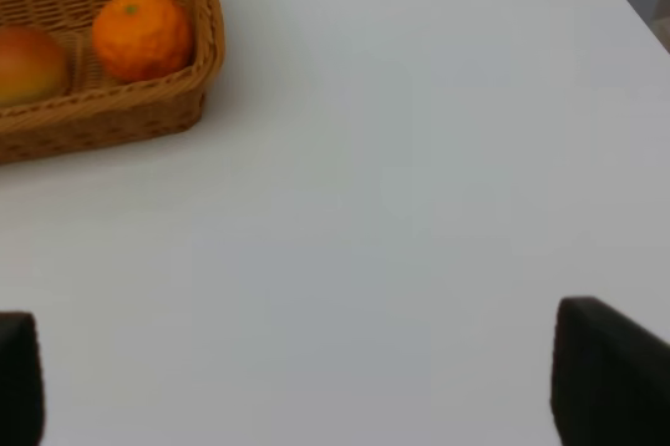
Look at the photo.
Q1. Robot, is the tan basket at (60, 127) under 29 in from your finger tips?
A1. Yep

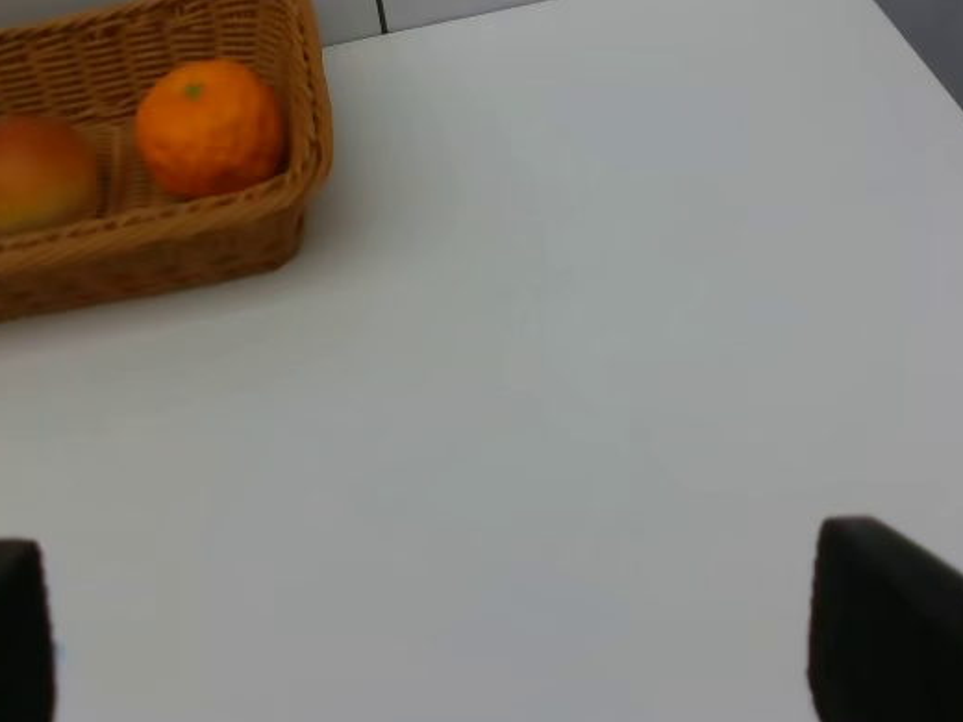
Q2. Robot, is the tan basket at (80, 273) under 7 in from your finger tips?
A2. Nope

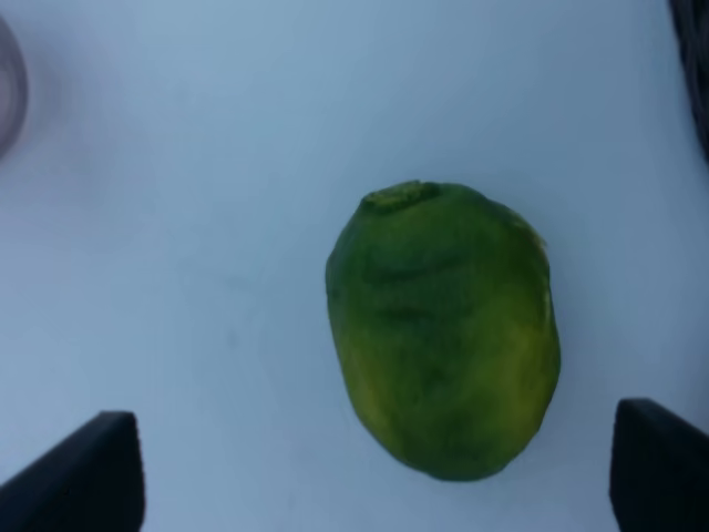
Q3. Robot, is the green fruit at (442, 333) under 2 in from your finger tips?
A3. Nope

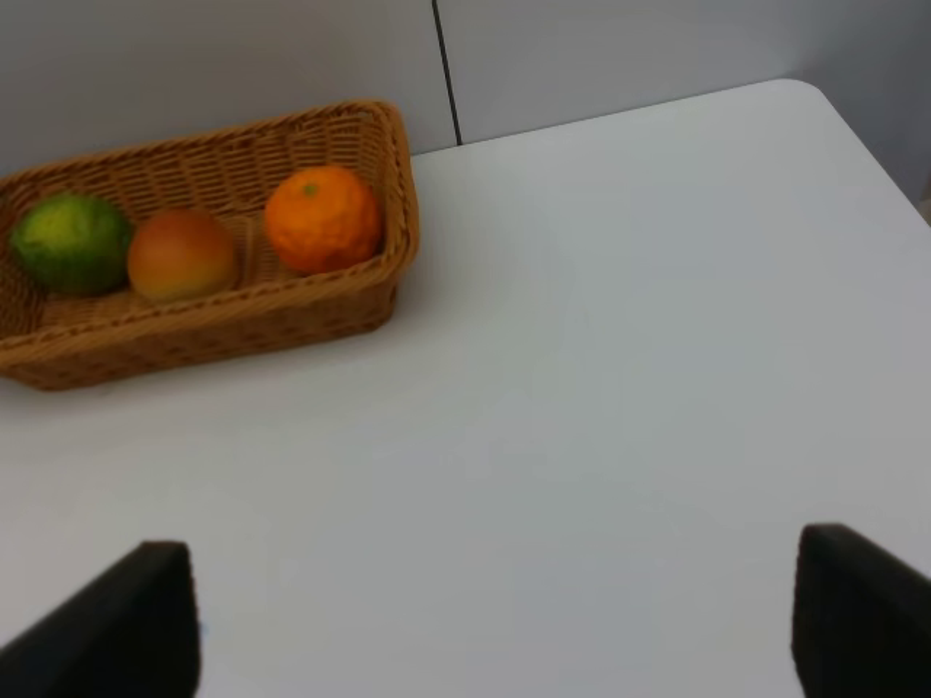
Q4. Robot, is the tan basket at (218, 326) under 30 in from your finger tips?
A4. Yep

